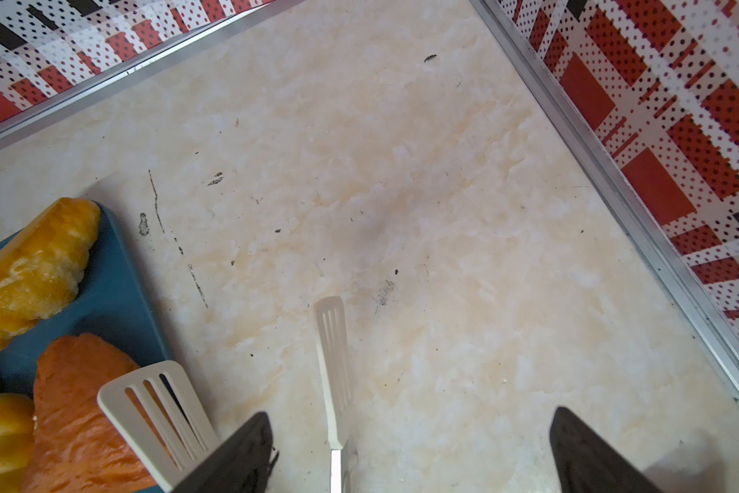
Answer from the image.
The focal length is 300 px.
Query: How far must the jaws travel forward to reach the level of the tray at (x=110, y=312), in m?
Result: 0.149 m.
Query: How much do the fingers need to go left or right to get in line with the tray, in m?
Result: 0.251 m left.
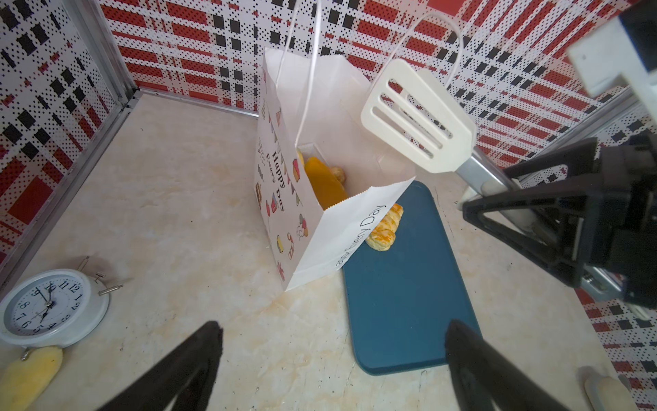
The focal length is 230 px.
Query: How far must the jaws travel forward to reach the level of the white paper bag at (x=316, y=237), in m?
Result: 0.132 m.
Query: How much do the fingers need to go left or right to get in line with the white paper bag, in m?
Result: 0.015 m left.
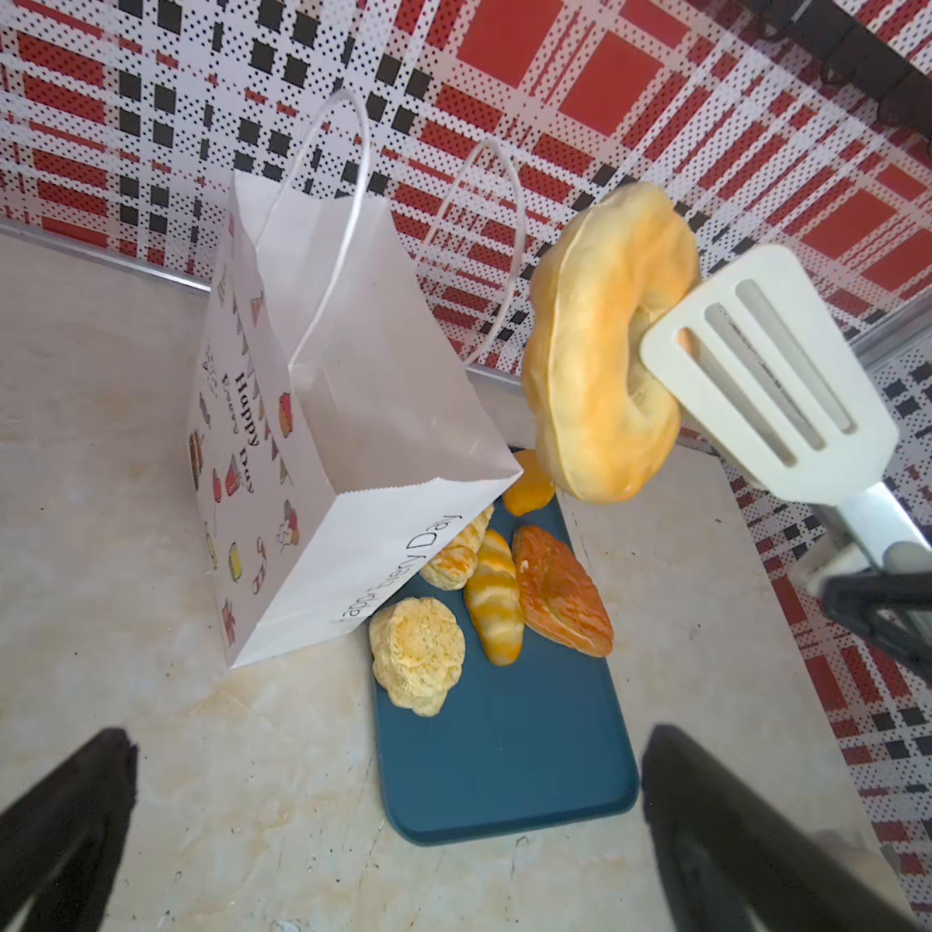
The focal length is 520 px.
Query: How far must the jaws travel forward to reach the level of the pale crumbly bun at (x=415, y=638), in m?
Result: 0.272 m.
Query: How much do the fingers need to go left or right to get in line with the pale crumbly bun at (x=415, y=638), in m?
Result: 0.027 m right.
